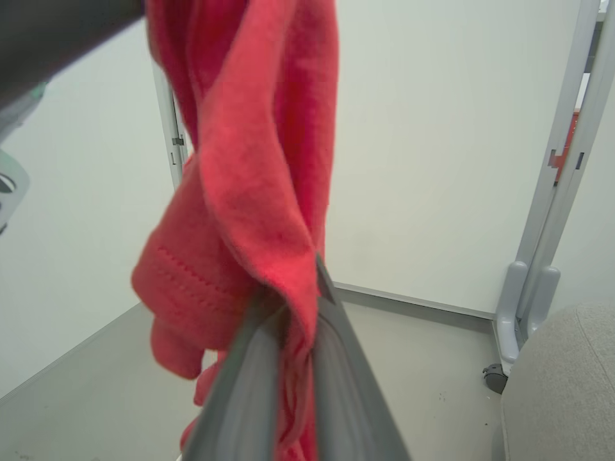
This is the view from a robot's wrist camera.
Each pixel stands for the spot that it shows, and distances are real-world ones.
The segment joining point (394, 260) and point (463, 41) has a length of 53.3cm.
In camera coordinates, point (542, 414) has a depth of 39.5cm.
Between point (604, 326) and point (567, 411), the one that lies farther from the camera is point (604, 326).
